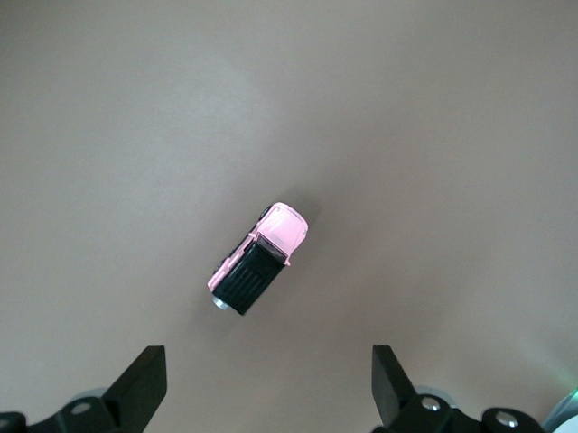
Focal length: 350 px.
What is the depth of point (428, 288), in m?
0.452
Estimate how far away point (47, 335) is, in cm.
38.4
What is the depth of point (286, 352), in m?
0.432
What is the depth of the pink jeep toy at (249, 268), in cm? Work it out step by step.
Real span: about 13.0 cm
Endpoints: (218, 306), (297, 213)
Span in pixels = sqrt((297 - 218)^2 + (306 - 213)^2) = 122 px
Distance from the camera = focal length * real span / span in pixels = 350 * 13.0 / 122 = 37.3 cm
